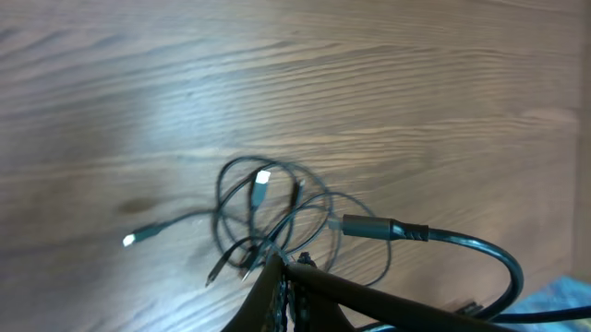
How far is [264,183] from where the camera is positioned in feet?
1.176

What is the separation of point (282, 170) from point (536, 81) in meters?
0.604

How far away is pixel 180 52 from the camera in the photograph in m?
0.318

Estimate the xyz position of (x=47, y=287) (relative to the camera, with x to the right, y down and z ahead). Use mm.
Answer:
(-238, 116, 284)

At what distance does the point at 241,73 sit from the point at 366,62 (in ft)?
0.606

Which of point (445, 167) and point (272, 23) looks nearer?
point (272, 23)

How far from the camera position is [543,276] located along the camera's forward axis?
715 mm

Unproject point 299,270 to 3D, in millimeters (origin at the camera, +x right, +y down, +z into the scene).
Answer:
(1, 28, 81)

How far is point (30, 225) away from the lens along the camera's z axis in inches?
10.78

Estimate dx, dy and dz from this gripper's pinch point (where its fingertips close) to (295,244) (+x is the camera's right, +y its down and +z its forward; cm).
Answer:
(0.0, 7.1, 30.6)

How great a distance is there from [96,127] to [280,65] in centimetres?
21.0

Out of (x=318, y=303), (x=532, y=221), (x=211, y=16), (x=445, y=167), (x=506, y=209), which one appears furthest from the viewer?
(x=532, y=221)

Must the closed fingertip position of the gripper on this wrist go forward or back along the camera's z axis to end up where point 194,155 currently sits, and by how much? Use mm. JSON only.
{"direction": "forward", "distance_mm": 238}

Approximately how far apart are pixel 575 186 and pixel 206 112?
90.4 cm

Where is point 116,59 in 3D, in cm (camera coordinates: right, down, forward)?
(-17.6, -10.5, 29.2)

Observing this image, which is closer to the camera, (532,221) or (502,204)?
(502,204)

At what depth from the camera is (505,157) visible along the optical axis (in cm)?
60.0

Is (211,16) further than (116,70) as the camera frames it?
Yes

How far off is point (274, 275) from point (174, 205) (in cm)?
28.1

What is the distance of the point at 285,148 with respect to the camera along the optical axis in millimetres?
382

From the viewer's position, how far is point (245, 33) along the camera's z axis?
346mm

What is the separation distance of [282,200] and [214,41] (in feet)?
0.667

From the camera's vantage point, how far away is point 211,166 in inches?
13.51

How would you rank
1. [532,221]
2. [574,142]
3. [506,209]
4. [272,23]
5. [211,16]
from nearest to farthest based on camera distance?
[211,16] → [272,23] → [506,209] → [532,221] → [574,142]

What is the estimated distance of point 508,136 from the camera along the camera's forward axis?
597 mm

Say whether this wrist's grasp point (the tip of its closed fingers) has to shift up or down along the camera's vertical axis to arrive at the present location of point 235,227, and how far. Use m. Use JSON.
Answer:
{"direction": "down", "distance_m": 0.040}

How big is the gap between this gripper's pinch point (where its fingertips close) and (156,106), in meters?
0.278
